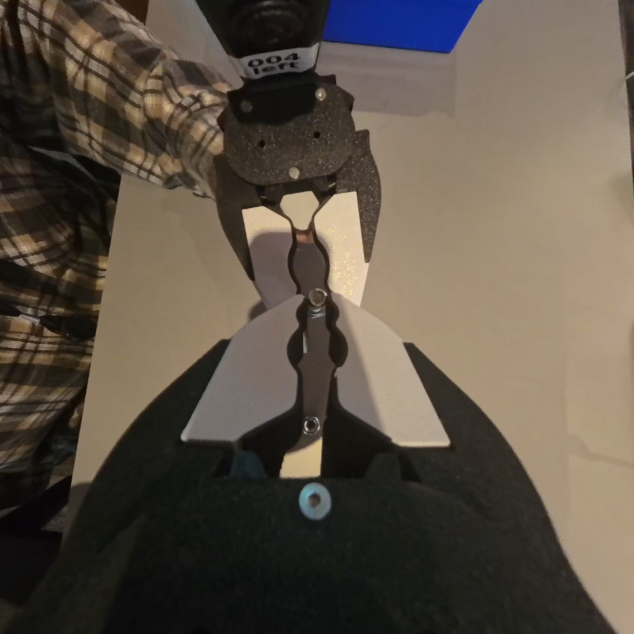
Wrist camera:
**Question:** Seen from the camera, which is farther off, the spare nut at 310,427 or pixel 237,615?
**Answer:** spare nut at 310,427

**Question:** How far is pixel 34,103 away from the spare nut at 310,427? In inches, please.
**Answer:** 16.7

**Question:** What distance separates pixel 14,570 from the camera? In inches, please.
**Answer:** 11.0

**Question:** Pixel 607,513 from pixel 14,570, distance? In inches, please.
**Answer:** 24.1

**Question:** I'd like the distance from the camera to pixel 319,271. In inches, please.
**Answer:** 11.2

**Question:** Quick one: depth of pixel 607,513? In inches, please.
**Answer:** 10.5

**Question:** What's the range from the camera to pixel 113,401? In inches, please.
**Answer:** 10.4

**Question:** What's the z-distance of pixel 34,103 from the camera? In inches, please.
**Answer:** 10.4

